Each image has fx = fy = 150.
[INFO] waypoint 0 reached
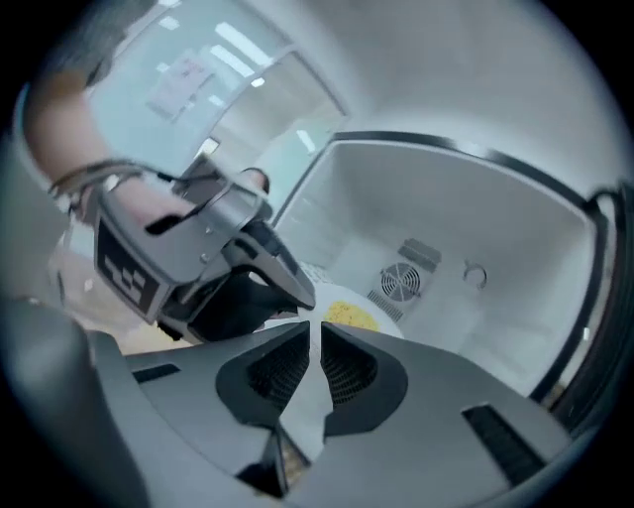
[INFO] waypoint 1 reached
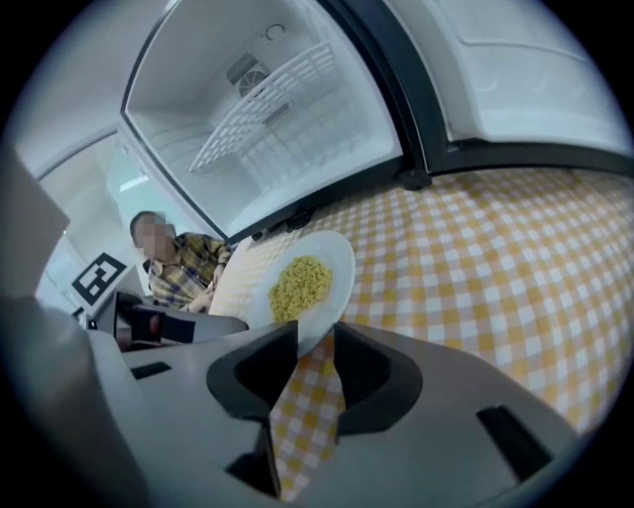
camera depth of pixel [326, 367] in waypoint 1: 9.7 centimetres
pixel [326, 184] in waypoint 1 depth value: 20.8 centimetres
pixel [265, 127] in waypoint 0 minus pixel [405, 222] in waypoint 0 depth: 183.8 centimetres
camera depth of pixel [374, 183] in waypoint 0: 26.6 centimetres
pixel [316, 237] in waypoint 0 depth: 32.5 centimetres
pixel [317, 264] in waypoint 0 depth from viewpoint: 37.3 centimetres
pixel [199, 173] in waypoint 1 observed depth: 27.1 centimetres
